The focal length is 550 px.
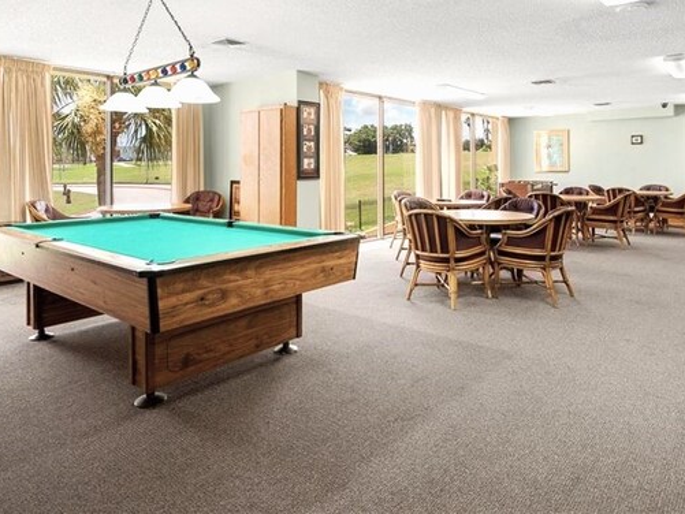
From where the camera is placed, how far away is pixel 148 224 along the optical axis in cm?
428

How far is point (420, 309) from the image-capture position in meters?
4.84

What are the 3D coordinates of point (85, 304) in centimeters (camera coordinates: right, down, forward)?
(-131, 24, 278)

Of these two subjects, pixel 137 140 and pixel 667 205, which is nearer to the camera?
pixel 137 140

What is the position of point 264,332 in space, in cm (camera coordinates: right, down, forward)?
(-49, 48, 346)

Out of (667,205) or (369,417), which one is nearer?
(369,417)

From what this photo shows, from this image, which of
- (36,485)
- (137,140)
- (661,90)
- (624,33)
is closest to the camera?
(36,485)

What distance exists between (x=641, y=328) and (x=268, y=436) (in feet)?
10.4

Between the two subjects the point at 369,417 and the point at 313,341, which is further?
the point at 313,341

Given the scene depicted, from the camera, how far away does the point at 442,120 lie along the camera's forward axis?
11.2m

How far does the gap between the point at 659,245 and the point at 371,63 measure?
18.3ft

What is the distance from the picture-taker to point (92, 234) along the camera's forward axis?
12.2 ft

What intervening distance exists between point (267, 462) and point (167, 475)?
397 millimetres

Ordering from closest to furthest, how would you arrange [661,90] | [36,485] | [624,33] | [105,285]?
[36,485], [105,285], [624,33], [661,90]

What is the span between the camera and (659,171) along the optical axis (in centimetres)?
1227

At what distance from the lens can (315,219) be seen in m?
7.94

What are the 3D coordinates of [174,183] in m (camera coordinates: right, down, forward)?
(-2.44, -1.06, 7.94)

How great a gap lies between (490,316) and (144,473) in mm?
3189

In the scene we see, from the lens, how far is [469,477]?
7.09 feet

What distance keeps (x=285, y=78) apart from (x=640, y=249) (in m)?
5.88

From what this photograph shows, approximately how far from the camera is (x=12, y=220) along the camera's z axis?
248 inches

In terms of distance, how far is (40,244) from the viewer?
307 cm

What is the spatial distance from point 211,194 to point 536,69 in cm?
480
